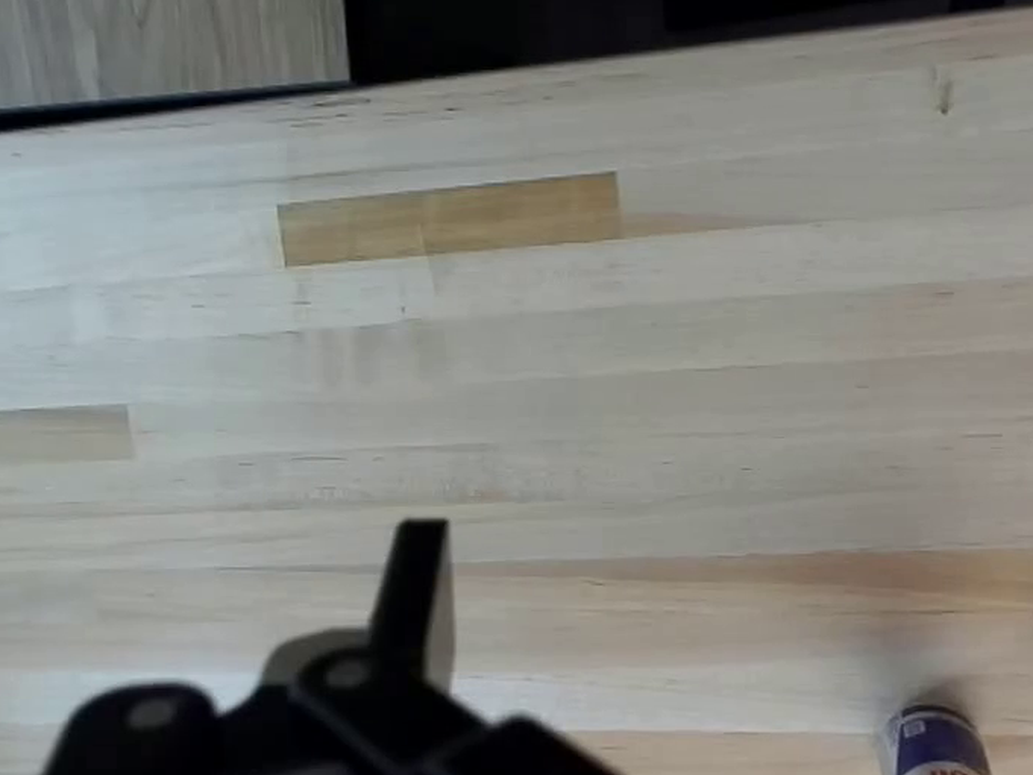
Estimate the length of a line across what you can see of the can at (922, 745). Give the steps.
Physical size ~ 4.8 cm
Endpoints: (882, 748), (982, 742)
Apparent size = sqrt((982 - 882)**2 + (748 - 742)**2) = 100 px
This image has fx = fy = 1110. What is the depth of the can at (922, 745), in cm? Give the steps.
Depth = focal length * physical size / apparent size = 1110 * 4.8 / 100 = 53.3 cm
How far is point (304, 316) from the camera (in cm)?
62.0
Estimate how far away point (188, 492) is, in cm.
65.9
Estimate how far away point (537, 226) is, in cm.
58.1
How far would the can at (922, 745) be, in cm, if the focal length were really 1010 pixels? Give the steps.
Depth = focal length * physical size / apparent size = 1010 * 4.8 / 100 = 48.5 cm
